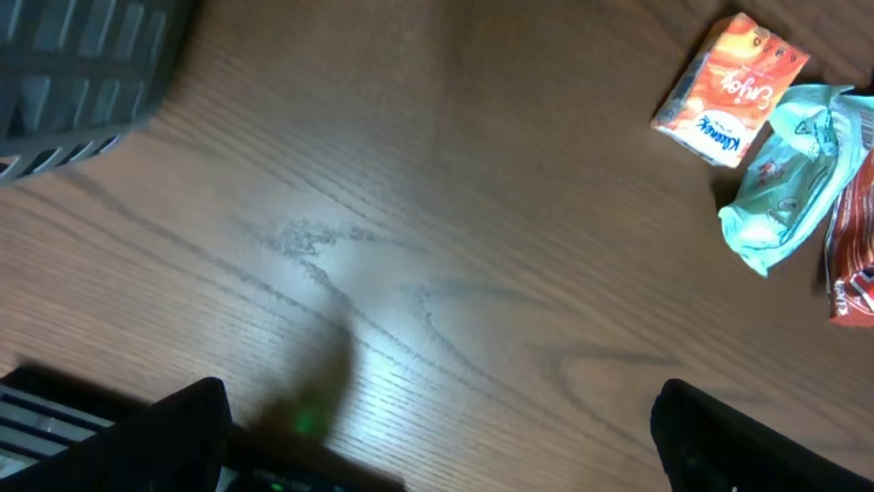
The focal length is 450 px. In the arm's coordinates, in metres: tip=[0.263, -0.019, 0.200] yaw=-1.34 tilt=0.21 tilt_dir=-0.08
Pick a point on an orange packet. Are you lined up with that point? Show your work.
Orange packet: at (744, 67)
Spot straight below the gripper: (419, 215)
Gap right in the image ≈ 0.187 m
Gap up in the image ≈ 0.094 m
Image right, in the arm's axes = (cos(yaw), sin(yaw)) = (cos(-1.34), sin(-1.34)) = (0.229, -0.973)
Image up, in the arm's axes = (-sin(yaw), cos(yaw)) = (0.973, 0.229)
Move = gap right * image right + gap up * image up = 0.187 * (0.229, -0.973) + 0.094 * (0.973, 0.229) = (0.134, -0.160) m
Target = tip + move = (0.263, -0.019) + (0.134, -0.160) = (0.397, -0.179) m
Distance to move = sqrt(0.134^2 + (-0.160)^2) = 0.209 m
Lined up (within 0.02 m)? 0.209 >= 0.02, so no
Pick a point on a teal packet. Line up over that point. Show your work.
Teal packet: at (806, 164)
Spot straight below the gripper: (419, 215)
Gap right in the image ≈ 0.237 m
Gap up in the image ≈ 0.039 m
Image right, in the arm's axes = (cos(yaw), sin(yaw)) = (cos(-1.34), sin(-1.34)) = (0.229, -0.973)
Image up, in the arm's axes = (-sin(yaw), cos(yaw)) = (0.973, 0.229)
Move = gap right * image right + gap up * image up = 0.237 * (0.229, -0.973) + 0.039 * (0.973, 0.229) = (0.092, -0.222) m
Target = tip + move = (0.263, -0.019) + (0.092, -0.222) = (0.355, -0.241) m
Distance to move = sqrt(0.092^2 + (-0.222)^2) = 0.240 m
Lined up before the move (within 0.02 m)? 0.240 >= 0.02, so no
